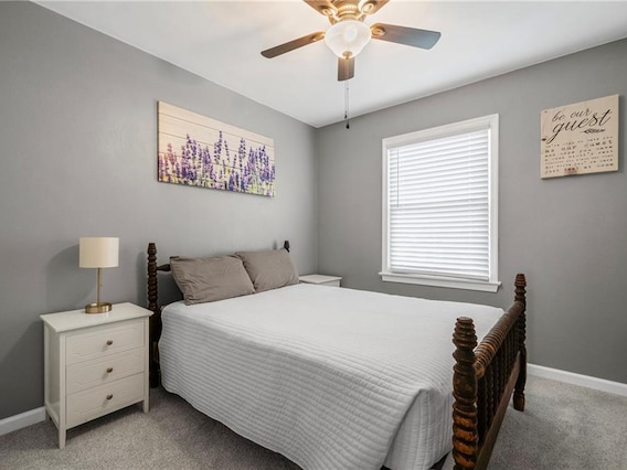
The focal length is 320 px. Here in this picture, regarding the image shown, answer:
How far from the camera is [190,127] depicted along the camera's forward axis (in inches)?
112

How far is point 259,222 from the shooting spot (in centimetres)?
357

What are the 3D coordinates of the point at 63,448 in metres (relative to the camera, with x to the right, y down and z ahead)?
(-1.40, 1.19, 1.73)

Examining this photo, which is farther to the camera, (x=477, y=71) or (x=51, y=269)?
(x=477, y=71)

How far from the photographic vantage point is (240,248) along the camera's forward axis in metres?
3.35

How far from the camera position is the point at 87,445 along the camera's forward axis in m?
1.76

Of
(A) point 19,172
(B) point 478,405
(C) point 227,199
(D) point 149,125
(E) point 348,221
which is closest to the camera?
(B) point 478,405

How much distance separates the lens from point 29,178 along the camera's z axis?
6.43 feet

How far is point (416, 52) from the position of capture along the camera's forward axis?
261 centimetres

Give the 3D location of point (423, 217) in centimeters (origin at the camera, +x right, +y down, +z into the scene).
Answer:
(117, -18, 350)

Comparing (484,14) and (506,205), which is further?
(506,205)

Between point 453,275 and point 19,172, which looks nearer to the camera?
point 19,172

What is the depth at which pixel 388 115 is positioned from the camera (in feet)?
12.2

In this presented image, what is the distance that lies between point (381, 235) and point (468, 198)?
39.1 inches

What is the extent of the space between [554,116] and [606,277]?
1.34 m

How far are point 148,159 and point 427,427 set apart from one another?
8.58 ft

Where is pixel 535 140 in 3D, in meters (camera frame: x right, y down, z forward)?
(1.90, -0.81, 2.85)

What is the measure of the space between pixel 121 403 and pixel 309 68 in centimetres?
294

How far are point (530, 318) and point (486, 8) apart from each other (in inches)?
96.0

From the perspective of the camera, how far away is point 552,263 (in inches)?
110

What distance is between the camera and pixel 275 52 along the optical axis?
2022mm

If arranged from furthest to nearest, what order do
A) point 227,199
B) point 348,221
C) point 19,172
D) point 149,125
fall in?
point 348,221
point 227,199
point 149,125
point 19,172

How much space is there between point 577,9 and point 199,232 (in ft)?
10.6
